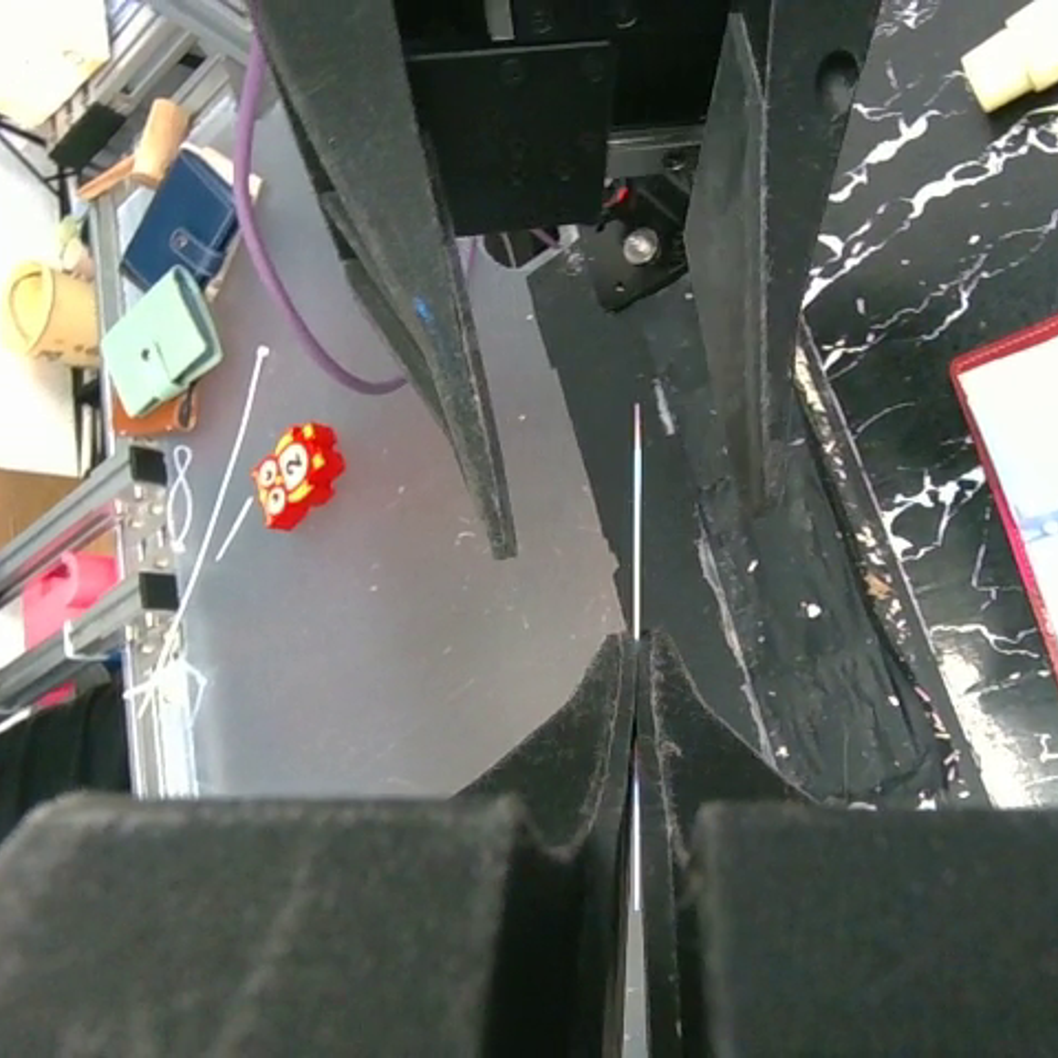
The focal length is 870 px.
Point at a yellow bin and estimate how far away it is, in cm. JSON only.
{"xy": [51, 307], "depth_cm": 209.2}
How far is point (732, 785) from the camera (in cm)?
8.2
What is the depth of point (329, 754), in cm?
54.6
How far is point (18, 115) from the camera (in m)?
0.84
